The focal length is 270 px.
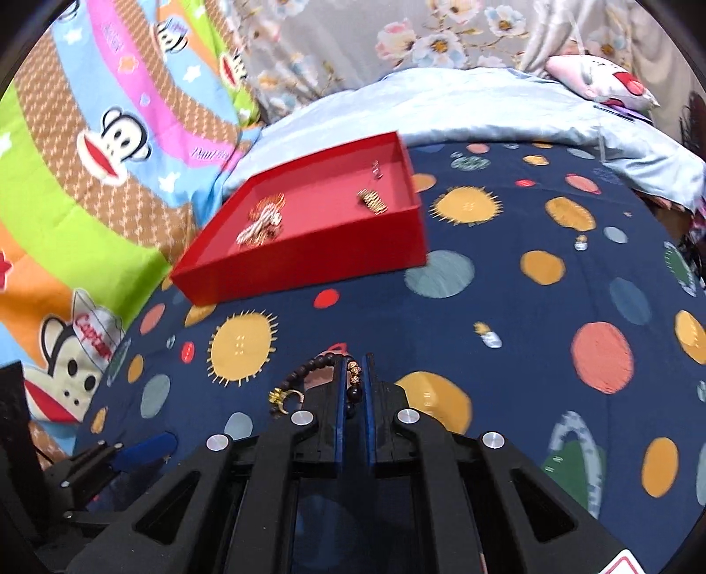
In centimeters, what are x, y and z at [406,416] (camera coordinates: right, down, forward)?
(1.6, 3.6, 7.7)

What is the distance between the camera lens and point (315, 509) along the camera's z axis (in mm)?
109

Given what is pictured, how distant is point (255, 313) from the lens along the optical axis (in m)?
0.222

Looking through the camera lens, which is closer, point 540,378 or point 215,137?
point 540,378

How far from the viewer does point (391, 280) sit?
0.665 feet

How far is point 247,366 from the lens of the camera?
0.188 metres

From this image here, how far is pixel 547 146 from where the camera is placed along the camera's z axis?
0.995 feet

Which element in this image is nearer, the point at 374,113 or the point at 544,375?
the point at 544,375

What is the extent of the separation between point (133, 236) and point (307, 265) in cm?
38.5

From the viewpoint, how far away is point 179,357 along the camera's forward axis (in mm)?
217

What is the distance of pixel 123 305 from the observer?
0.985 feet

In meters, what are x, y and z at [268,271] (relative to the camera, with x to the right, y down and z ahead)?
(-0.069, -0.021, 0.214)

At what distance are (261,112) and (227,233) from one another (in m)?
0.907

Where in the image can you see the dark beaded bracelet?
[353, 389]

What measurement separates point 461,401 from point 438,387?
0.62 inches

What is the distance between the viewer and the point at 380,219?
172mm

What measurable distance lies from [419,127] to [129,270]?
50.8 centimetres

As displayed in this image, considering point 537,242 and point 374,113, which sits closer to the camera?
point 537,242
